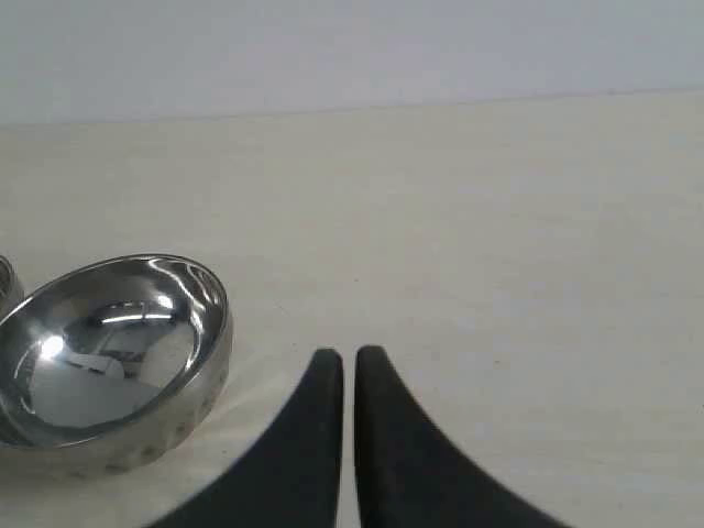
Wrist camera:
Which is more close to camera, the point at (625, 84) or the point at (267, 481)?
the point at (267, 481)
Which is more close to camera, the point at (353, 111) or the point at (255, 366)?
the point at (255, 366)
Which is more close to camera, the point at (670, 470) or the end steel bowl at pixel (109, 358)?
the point at (670, 470)
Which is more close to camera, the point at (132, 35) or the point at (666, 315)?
the point at (666, 315)
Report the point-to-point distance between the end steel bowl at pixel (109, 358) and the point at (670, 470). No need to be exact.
33 cm
